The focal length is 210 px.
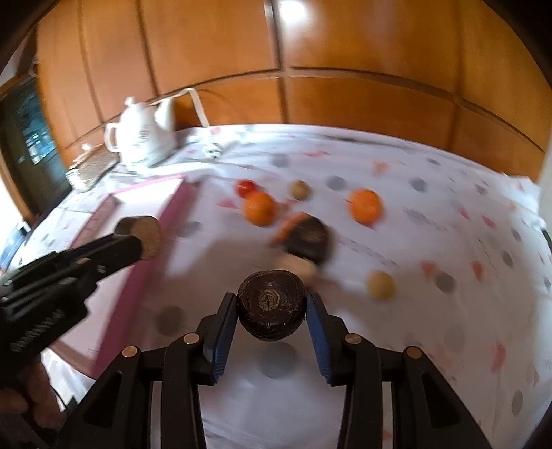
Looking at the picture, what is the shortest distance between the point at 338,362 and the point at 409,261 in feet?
0.578

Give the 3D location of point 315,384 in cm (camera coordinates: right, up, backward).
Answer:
(3.2, -10.4, -12.6)

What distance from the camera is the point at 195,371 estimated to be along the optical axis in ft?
0.208

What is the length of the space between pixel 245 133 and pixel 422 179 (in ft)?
1.239

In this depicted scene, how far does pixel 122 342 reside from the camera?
148 millimetres

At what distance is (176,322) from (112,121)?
84.9cm

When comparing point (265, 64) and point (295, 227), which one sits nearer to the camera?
point (295, 227)

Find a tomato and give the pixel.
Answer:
(246, 188)

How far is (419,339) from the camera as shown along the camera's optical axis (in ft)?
0.440

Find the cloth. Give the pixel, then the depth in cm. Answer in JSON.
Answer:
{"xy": [431, 213], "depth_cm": 23.5}

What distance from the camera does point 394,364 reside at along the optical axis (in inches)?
2.45

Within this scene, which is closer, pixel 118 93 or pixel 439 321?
pixel 439 321

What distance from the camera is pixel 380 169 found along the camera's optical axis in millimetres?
281

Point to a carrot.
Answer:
(288, 226)

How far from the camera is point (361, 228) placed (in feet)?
0.765

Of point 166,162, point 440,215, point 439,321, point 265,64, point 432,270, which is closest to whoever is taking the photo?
point 439,321

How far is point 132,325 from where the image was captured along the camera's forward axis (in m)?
0.166

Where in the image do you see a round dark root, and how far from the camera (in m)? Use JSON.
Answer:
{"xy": [271, 304], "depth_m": 0.113}

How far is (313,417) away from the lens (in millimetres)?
107

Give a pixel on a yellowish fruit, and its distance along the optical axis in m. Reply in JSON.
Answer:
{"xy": [381, 284], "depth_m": 0.160}

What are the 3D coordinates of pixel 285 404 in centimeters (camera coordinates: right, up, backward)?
(1.0, -11.5, -11.7)

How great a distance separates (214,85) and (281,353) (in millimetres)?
553

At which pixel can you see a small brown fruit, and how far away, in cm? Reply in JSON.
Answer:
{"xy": [299, 189], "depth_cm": 26.6}
